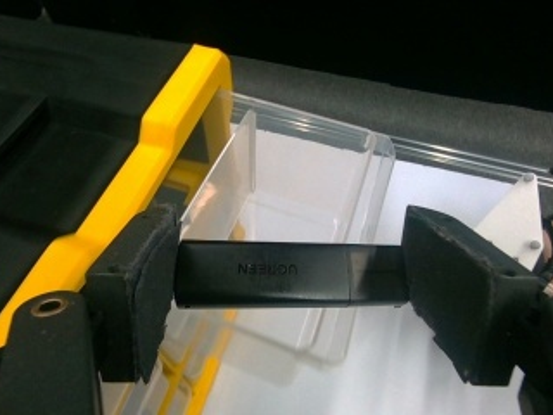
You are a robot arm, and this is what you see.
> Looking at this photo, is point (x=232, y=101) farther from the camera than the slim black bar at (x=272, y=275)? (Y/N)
Y
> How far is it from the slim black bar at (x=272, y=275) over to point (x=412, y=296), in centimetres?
3
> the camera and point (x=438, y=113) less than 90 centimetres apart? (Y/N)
N
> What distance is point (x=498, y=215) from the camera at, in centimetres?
31
